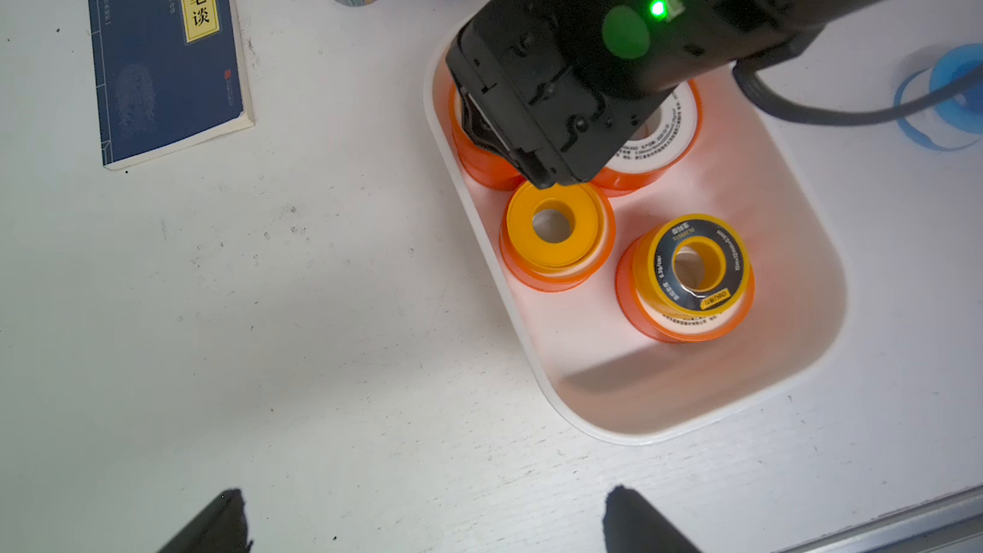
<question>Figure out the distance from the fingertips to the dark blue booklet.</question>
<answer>The dark blue booklet is located 430 mm from the end effector's fingertips.</answer>
